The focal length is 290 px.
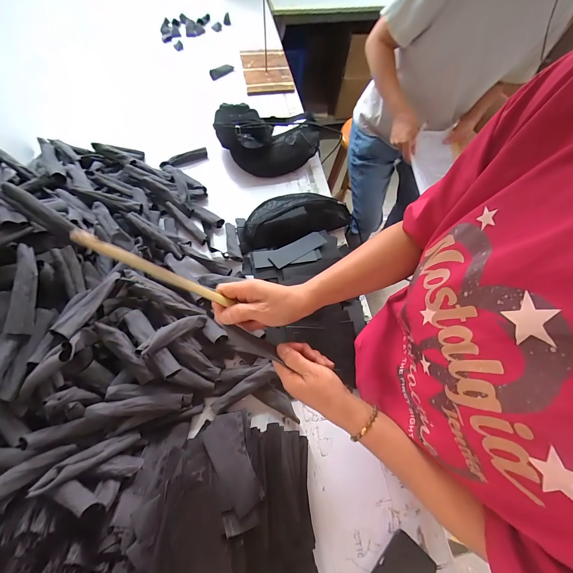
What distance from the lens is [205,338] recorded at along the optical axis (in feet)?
2.027

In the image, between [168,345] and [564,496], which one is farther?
[168,345]

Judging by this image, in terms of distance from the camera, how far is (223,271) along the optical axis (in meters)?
0.725

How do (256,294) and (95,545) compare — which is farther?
(95,545)

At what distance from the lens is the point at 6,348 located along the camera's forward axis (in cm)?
46.9

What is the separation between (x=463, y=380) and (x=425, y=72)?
0.902m

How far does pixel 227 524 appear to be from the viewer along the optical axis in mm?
460

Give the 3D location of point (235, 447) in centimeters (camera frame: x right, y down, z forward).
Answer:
(-9.4, 29.7, 53.6)

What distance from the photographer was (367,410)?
14.43 inches

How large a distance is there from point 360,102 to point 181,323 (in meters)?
0.988

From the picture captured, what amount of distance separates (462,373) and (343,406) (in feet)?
0.515

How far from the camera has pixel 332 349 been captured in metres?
0.638

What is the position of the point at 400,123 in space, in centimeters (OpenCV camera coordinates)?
(32.0, -45.7, 81.6)

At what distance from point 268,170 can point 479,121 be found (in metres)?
0.725

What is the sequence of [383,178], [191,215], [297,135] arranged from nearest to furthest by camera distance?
[191,215] < [297,135] < [383,178]

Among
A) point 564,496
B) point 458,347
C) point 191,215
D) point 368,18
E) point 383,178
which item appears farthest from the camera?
point 368,18

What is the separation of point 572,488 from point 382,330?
0.294m

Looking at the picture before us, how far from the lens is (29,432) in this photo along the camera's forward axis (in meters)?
0.468

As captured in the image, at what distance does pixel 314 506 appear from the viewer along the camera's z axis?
540mm

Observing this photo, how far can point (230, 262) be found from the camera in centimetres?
75.8

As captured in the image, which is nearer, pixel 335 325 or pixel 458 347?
pixel 458 347

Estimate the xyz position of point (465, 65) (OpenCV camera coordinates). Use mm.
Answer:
(487, -601, 787)

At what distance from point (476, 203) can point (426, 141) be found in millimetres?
737
